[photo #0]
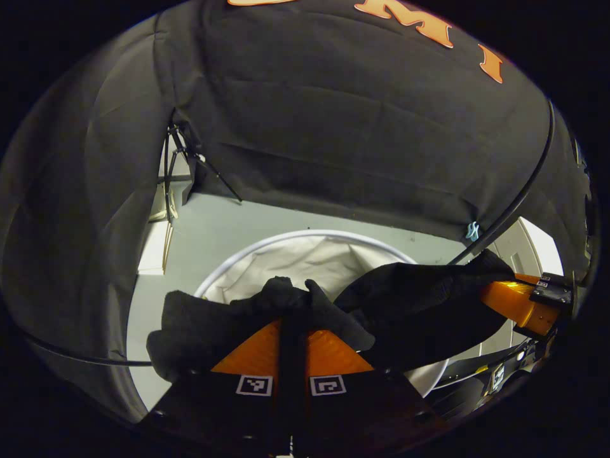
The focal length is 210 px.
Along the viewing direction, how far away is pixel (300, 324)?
The camera is 4.8 inches from pixel (300, 324).
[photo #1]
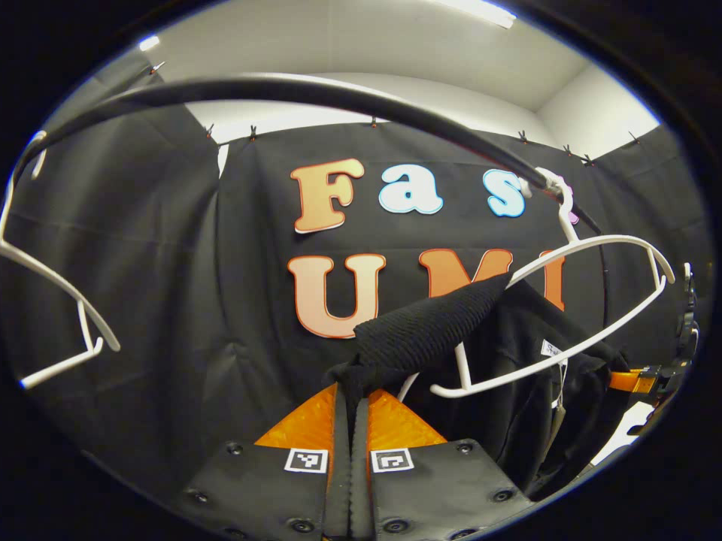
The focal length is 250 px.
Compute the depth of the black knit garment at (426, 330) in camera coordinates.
Roughly 5.2 inches from the viewpoint.
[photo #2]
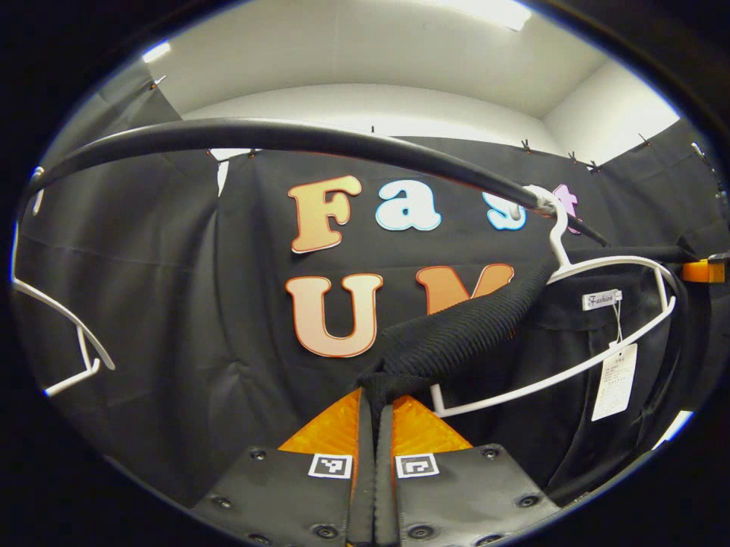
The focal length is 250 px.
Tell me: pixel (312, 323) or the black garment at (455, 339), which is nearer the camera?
Should be the black garment at (455, 339).
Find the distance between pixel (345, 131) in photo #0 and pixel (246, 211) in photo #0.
Estimated: 23.5 inches.
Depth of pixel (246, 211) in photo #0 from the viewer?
36.7 inches.
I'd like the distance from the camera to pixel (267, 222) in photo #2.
I'd say 34.6 inches.
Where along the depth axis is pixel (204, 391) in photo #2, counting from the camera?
Its depth is about 22.4 inches.
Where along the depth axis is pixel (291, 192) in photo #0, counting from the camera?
Close to 37.5 inches.
